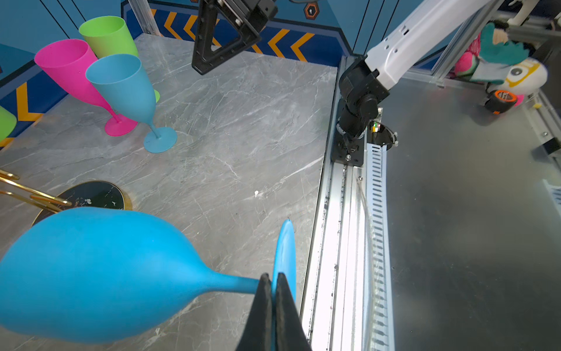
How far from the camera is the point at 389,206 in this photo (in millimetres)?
391

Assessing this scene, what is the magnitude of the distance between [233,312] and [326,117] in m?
0.442

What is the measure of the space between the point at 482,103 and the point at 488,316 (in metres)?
0.520

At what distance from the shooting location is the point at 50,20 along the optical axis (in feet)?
1.664

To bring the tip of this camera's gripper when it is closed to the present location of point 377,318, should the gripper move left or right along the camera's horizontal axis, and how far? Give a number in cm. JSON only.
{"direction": "right", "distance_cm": 15.9}

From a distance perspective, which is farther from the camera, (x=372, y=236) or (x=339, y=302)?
(x=372, y=236)

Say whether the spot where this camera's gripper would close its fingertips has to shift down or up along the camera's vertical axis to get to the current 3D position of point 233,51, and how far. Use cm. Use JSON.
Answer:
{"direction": "up", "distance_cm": 17.3}

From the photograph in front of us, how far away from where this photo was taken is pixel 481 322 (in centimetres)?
30.0

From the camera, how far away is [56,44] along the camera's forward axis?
1.192 feet

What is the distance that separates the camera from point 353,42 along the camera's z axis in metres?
0.617

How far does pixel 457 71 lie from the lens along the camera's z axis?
0.586 meters

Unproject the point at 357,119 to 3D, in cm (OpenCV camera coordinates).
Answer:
(18.0, -10.6, 42.0)

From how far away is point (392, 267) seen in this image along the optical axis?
336 mm

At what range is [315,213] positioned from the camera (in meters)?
0.381

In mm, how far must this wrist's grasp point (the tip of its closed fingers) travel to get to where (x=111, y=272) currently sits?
73

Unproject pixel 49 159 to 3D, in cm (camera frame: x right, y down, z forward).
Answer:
(-49.4, -2.5, 43.3)

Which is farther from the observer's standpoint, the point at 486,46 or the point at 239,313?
the point at 486,46

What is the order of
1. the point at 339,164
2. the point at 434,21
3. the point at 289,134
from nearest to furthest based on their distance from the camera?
the point at 434,21
the point at 339,164
the point at 289,134

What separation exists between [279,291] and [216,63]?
22.2 cm

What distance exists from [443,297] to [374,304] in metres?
0.114

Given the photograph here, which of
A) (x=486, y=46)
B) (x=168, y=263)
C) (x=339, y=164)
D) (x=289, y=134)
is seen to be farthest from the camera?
(x=486, y=46)

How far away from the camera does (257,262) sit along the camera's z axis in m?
0.335

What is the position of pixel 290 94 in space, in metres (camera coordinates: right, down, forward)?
(0.048, -0.204, 0.555)

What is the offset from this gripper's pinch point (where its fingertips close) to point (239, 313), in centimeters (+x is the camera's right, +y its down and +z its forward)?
(-5.1, 15.0, 20.6)

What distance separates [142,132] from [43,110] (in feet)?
0.993

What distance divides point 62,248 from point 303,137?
436 mm

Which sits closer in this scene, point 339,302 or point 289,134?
point 339,302
